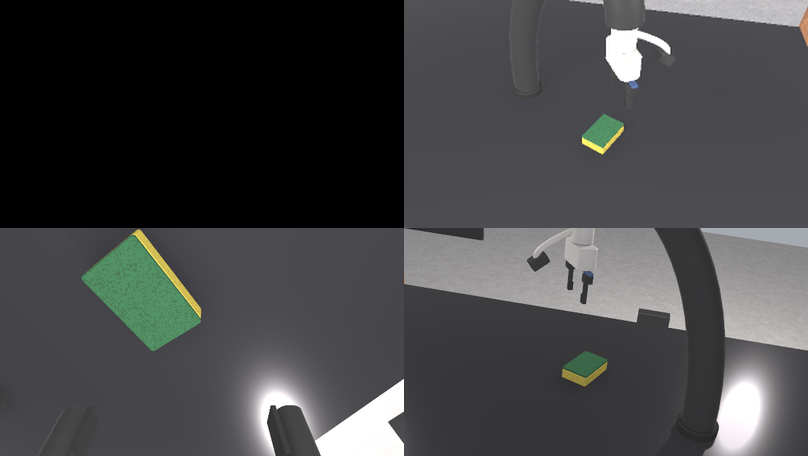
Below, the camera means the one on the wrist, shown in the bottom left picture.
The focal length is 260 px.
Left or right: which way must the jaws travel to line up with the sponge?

left

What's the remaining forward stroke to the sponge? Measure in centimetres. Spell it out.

sixteen centimetres

